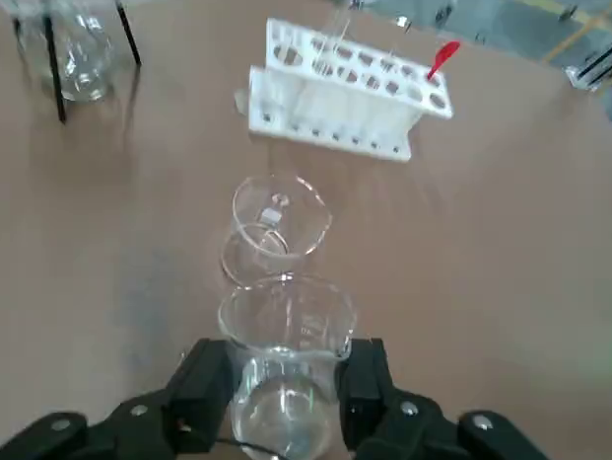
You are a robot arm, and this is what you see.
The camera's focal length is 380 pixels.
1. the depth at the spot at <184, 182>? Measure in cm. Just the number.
39.5
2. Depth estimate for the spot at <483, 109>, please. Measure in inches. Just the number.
25.2
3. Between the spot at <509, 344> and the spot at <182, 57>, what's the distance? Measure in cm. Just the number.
52.1
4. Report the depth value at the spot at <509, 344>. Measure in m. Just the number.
0.441
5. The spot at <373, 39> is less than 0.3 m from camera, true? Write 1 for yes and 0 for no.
0
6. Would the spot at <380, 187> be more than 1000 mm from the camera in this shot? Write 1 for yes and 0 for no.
0
